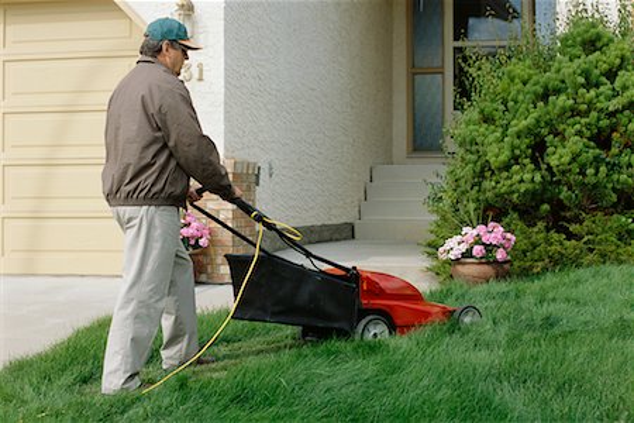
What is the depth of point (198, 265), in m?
8.656
